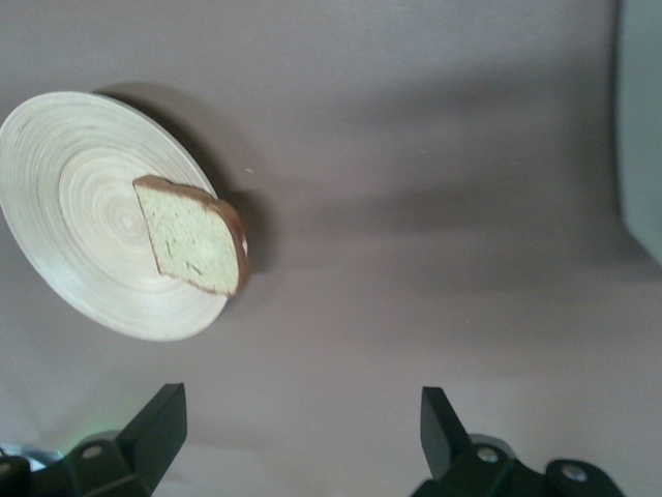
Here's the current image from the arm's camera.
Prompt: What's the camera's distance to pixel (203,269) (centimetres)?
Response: Roughly 42.3 centimetres from the viewpoint.

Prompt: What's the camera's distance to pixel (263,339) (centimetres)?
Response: It's about 51.9 centimetres away.

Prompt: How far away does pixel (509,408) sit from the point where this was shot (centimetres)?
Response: 46.7 centimetres, roughly.

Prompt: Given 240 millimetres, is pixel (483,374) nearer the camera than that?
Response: No

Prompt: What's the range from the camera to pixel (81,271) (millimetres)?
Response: Its depth is about 517 millimetres.

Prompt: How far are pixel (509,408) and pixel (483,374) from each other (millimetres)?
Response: The distance is about 59 millimetres.

